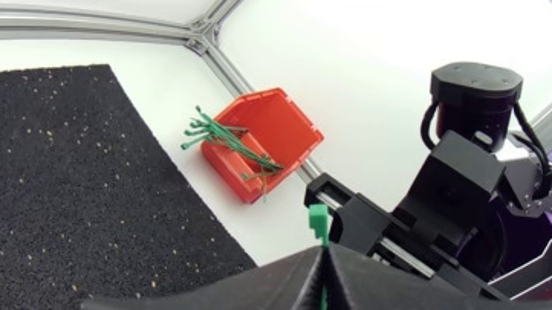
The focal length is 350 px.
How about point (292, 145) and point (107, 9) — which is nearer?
point (107, 9)

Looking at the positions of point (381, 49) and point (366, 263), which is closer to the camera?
point (366, 263)

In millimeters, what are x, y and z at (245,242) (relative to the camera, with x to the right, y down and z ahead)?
(-49, 134, 523)

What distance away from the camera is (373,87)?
2.479ft

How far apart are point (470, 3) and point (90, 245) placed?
81.7cm

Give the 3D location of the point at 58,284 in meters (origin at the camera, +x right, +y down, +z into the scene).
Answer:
(-0.204, 0.116, 0.258)

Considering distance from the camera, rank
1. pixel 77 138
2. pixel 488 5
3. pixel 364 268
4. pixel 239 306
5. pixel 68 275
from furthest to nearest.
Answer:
pixel 488 5
pixel 77 138
pixel 68 275
pixel 364 268
pixel 239 306

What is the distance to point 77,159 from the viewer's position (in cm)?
36.8

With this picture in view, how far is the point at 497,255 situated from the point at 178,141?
85.5cm

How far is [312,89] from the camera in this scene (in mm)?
808

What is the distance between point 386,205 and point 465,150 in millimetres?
665

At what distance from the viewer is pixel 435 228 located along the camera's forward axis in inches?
7.33

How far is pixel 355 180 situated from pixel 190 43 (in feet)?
1.75

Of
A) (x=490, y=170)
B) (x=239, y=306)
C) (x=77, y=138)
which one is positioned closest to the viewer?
(x=239, y=306)

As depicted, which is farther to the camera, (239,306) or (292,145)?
(292,145)

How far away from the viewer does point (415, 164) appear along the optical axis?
0.76 m

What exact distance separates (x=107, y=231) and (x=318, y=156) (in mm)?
580

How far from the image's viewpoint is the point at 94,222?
1.101ft

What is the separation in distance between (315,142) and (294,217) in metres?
0.15

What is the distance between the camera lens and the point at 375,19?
2.359 ft

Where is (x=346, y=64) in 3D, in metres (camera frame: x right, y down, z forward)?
(0.158, -0.208, 0.767)

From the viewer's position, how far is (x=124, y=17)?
60.9cm

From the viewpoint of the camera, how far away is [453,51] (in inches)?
26.43
